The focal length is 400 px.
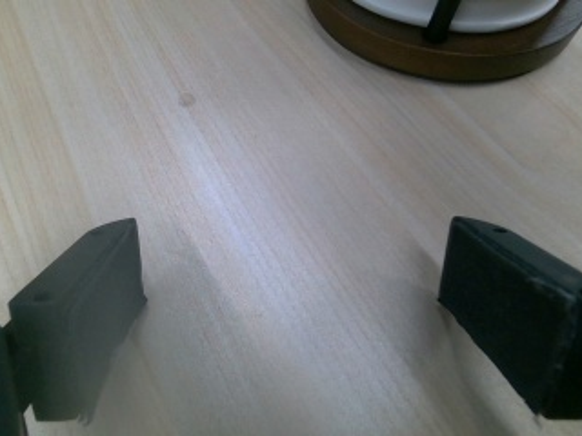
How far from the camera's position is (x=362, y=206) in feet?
0.391

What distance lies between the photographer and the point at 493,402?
0.315ft

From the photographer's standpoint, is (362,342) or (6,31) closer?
(362,342)

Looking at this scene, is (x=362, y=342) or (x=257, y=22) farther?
(x=257, y=22)

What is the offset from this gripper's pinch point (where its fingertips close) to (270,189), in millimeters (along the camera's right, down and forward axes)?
(-6, -15, 7)

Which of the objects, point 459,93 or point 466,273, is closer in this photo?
point 466,273

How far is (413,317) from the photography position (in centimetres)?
10.4

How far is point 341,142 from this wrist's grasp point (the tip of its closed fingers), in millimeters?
39

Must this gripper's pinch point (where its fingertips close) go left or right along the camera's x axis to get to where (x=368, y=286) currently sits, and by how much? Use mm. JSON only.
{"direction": "right", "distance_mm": 21}

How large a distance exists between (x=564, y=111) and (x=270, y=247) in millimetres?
114

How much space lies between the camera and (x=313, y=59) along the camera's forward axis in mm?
148

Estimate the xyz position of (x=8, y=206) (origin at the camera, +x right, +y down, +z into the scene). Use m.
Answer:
(-0.084, -0.004, 0.110)

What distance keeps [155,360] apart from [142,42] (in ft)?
0.389

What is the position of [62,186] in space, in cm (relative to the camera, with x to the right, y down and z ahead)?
(-7.0, -1.0, 11.5)

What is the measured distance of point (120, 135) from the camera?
0.126m

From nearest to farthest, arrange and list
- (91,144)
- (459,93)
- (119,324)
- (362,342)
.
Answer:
(119,324), (362,342), (91,144), (459,93)

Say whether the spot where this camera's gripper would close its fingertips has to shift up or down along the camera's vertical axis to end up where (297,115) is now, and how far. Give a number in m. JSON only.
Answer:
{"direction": "up", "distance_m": 0.041}

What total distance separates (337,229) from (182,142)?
2.24 inches

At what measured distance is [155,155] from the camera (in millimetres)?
123

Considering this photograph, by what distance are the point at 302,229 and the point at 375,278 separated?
24 mm

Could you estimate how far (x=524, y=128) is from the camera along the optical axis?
0.454 feet

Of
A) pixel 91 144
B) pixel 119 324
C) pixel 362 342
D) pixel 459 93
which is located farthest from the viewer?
pixel 459 93

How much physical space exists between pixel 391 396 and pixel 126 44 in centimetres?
14.9

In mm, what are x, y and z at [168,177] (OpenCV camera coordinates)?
(-38, -13, 119)

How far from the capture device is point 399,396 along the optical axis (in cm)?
9.5

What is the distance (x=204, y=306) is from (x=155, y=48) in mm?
103

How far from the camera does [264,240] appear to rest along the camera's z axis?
111mm
